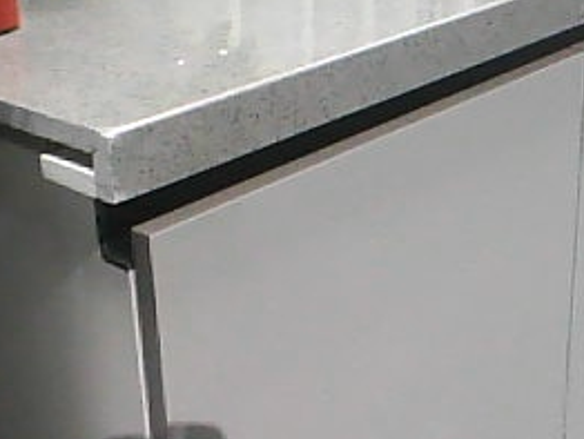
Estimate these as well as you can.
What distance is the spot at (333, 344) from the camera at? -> Depth: 81.6cm.
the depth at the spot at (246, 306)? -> It's 74.2cm away.
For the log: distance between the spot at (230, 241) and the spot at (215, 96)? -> 9.8cm or so.
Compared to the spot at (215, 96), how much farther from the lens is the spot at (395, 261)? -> Roughly 16.4cm.
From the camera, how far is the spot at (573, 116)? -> About 97.9cm.
